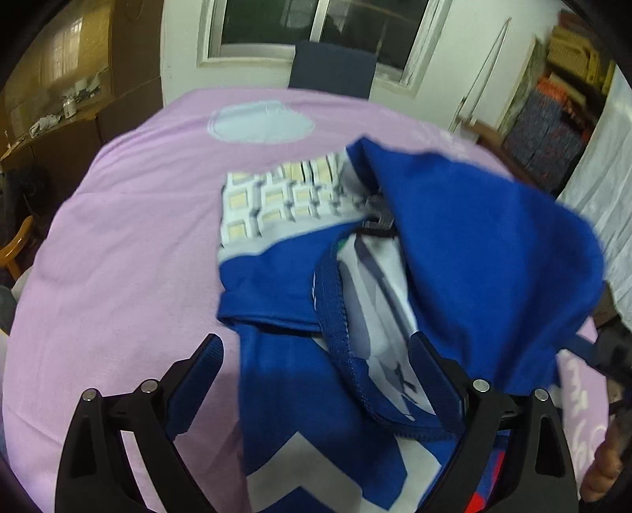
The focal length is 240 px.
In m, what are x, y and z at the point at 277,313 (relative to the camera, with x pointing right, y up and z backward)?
(-0.022, -0.025, -0.134)

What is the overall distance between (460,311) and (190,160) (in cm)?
29.0

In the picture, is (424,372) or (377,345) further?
(377,345)

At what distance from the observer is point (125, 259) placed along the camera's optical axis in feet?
0.473

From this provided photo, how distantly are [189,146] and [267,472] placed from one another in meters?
0.329

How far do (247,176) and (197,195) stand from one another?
5.0cm

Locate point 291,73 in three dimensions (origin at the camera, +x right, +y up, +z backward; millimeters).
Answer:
(-119, 912, -862)

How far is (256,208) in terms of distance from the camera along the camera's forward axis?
189mm

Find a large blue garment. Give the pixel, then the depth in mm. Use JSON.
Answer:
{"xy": [284, 394], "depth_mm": 119}

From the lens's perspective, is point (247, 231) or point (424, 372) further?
point (247, 231)

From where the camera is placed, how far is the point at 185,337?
128 mm

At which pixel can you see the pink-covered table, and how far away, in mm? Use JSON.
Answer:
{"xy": [118, 237], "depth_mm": 153}

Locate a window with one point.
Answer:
[316, 23]

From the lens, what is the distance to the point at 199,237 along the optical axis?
17.1 cm

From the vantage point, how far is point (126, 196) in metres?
0.180

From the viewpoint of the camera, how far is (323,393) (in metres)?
0.122

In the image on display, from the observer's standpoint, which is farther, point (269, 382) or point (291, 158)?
point (291, 158)

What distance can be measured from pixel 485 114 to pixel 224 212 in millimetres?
1534

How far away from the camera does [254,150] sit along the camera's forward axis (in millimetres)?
258

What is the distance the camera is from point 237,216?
177 mm
